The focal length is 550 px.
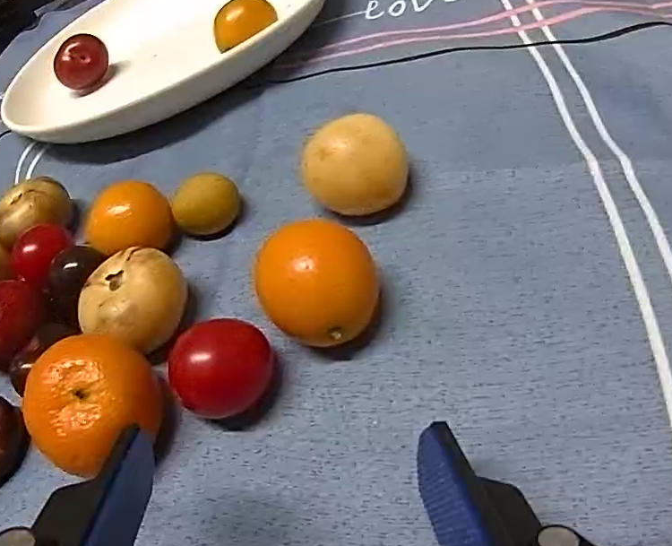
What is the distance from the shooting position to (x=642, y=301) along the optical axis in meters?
0.150

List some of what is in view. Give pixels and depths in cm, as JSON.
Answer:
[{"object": "glossy red tomato-like fruit", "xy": [221, 367], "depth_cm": 15.2}]

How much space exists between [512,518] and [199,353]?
100 mm

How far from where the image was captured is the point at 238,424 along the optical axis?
0.534 ft

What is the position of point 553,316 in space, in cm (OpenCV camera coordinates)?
(6.6, 1.3, 15.8)

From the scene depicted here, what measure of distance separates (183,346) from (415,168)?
11.7 centimetres

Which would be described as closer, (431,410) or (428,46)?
(431,410)

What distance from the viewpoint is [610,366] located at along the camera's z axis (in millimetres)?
141

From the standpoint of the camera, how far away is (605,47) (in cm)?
23.5

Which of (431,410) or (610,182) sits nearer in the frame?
(431,410)

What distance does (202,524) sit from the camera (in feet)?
0.465

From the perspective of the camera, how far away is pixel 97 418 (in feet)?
0.460

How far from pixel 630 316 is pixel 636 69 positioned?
14.1 centimetres

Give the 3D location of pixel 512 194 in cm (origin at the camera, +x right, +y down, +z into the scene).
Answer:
(6.5, -2.9, 19.5)

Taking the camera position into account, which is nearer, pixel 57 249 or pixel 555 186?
pixel 555 186

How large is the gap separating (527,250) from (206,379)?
0.364ft

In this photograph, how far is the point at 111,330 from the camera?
0.562 ft

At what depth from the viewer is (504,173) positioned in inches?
7.99
